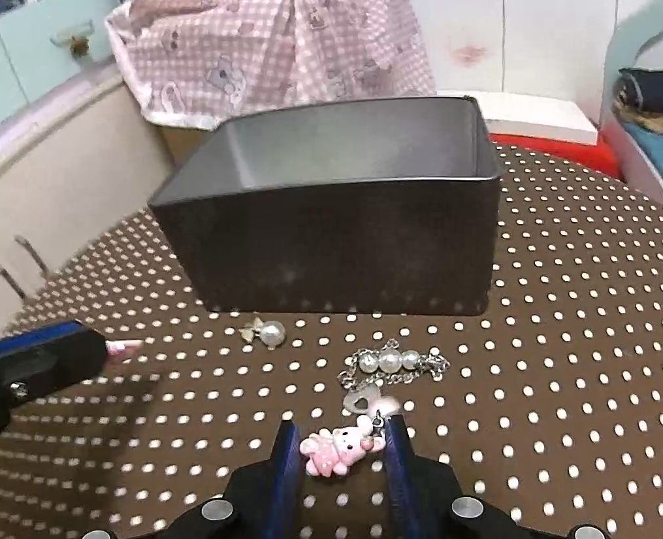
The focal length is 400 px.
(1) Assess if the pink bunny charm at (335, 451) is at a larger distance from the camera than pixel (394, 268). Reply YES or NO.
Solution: NO
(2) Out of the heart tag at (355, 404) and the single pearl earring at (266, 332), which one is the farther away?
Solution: the single pearl earring
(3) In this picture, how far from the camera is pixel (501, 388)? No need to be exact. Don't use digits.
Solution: fourteen centimetres
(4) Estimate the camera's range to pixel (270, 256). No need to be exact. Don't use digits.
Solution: seventeen centimetres
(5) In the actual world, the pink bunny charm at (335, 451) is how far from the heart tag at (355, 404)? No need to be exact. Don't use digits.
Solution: three centimetres
